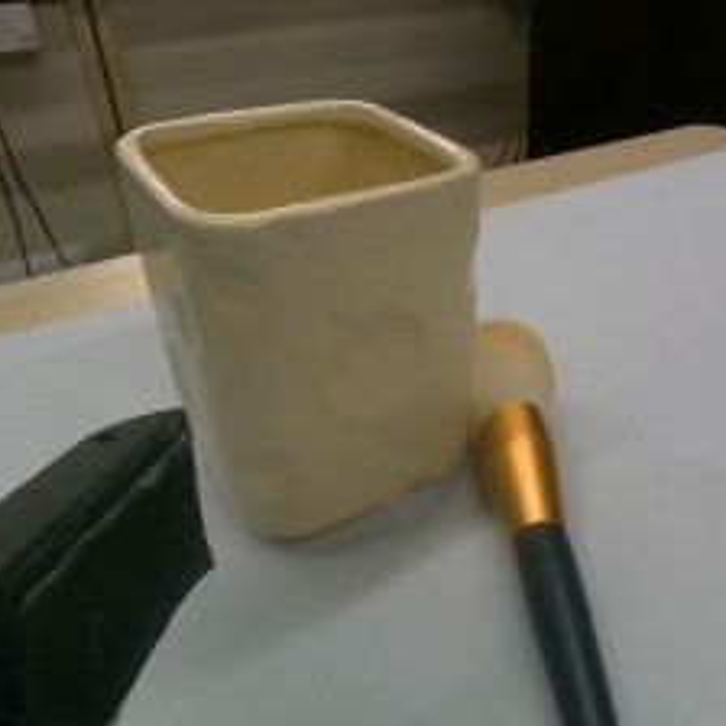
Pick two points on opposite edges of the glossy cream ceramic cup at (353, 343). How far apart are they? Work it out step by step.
True size ≈ 13.0 cm
Edges: (290, 104), (395, 498)
Apparent size = √((395 - 290)² + (498 - 104)²) = 408 px
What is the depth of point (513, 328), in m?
0.26
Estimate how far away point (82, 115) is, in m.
1.22
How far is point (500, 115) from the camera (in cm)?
187.1
